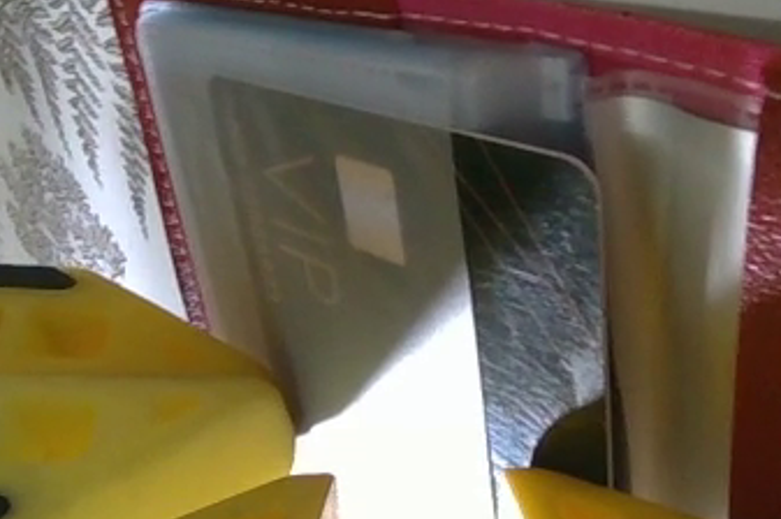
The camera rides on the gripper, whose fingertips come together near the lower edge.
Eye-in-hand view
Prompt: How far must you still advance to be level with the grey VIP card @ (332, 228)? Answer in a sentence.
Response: The axial distance from the jaws to the grey VIP card @ (332, 228) is 2.0 cm.

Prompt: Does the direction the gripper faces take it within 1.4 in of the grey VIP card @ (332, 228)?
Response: yes

